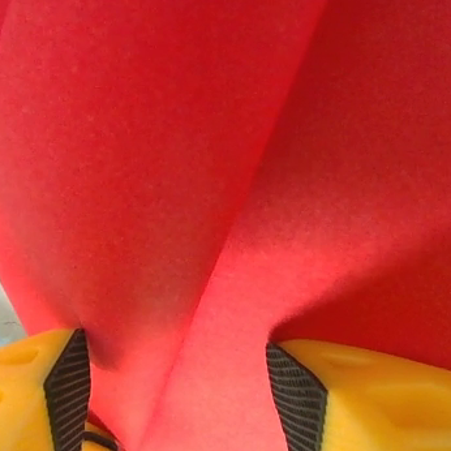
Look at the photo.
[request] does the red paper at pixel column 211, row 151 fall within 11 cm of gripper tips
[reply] yes
